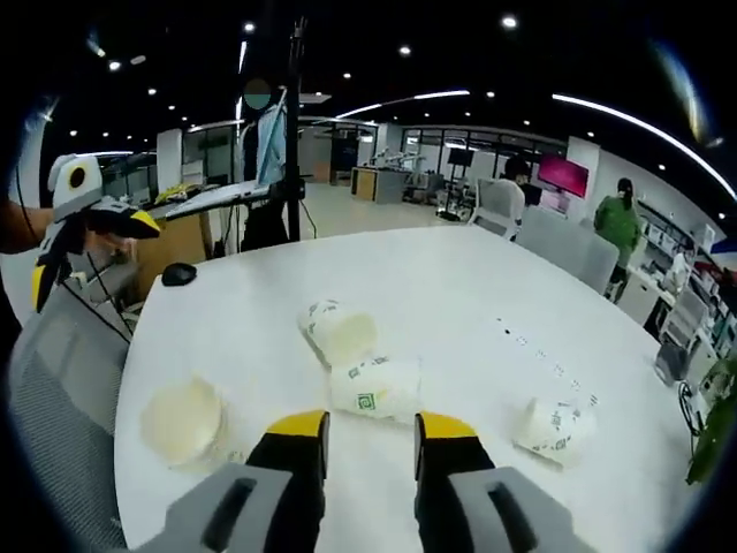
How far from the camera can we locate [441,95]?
3131 millimetres

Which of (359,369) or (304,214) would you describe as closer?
(359,369)

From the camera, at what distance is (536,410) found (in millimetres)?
180

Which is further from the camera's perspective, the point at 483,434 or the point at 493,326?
the point at 493,326

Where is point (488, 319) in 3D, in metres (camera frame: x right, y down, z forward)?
(0.212, 0.040, 0.396)

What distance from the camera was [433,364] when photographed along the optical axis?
0.300 m

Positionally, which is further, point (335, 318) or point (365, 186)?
point (365, 186)

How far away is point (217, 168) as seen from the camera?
15.910ft

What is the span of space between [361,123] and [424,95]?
2.316 meters

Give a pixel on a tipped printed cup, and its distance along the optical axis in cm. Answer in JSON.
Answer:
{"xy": [377, 385], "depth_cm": 20.1}

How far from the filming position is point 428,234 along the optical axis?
0.786m

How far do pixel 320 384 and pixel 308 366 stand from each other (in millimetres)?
31

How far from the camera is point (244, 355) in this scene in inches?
11.06

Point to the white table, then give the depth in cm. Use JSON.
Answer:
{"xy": [461, 289], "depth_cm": 47.8}

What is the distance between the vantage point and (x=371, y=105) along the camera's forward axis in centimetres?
443.7

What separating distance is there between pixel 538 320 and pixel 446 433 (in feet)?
1.470

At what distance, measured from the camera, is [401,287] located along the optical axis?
0.463 metres

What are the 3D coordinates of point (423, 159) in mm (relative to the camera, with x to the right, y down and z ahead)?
(1291, -3326, 5086)

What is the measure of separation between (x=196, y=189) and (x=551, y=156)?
3.550 meters

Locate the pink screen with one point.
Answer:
(562, 174)
